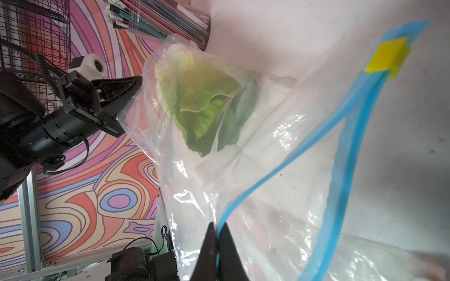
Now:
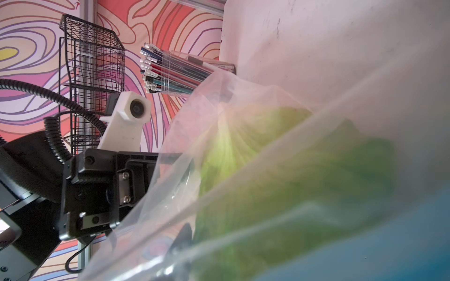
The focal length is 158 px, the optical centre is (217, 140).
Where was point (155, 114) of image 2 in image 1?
[113, 58]
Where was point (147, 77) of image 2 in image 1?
[112, 6]
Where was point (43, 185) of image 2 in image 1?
moved
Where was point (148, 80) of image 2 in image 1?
[113, 10]
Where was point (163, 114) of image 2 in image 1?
[123, 60]
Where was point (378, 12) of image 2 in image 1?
out of view
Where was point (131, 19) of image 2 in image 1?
out of view
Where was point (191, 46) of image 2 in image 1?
out of view
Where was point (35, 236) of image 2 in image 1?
moved
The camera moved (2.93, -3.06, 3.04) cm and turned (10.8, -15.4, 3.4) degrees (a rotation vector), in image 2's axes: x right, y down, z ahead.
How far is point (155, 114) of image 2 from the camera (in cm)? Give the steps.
Same point in image 1: (113, 58)
Lens distortion: small, but non-square pixels can throw off triangulation
Estimated depth ≈ 52.0 cm
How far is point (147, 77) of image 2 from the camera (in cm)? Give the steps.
Same point in image 1: (112, 6)
Lens distortion: small, but non-square pixels can throw off triangulation
Estimated depth ≈ 29.7 cm
